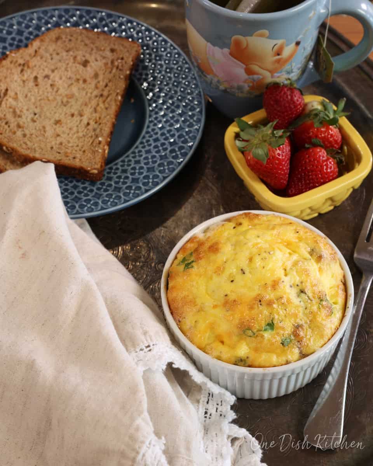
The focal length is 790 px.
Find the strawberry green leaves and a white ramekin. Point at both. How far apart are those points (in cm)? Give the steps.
Strawberry green leaves: at (322, 115), depth ~ 44.2 cm
White ramekin: at (257, 375), depth ~ 36.7 cm
Difference across the image ~ 13.9 cm
Depth difference = 44.2 - 36.7 = 7.5 cm
Distance = sqrt(difference across the image**2 + depth difference**2) = sqrt(13.9**2 + 7.5**2) = 15.8 cm
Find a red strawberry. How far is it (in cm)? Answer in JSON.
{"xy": [265, 152], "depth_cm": 42.5}
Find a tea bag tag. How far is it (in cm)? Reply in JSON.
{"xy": [324, 62], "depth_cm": 46.5}
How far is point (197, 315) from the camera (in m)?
0.381
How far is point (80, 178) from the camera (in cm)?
47.6
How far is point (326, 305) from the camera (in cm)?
37.8
